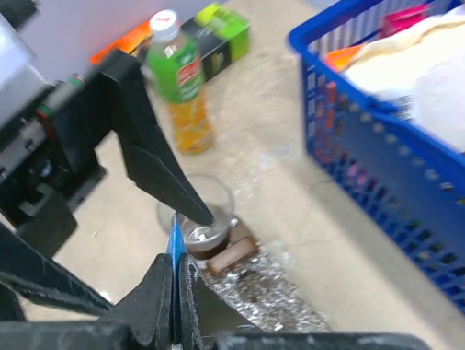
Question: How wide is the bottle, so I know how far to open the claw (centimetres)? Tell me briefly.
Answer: The bottle: about 6.3 centimeters.

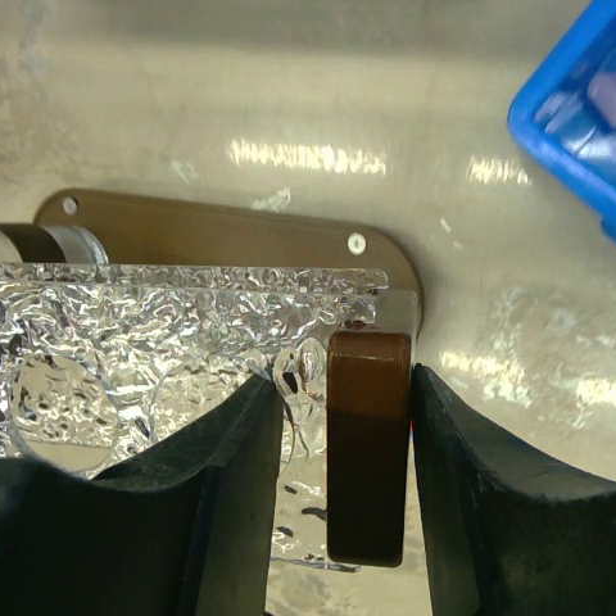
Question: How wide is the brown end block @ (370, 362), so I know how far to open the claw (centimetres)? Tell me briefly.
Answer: The brown end block @ (370, 362): about 1.8 centimeters.

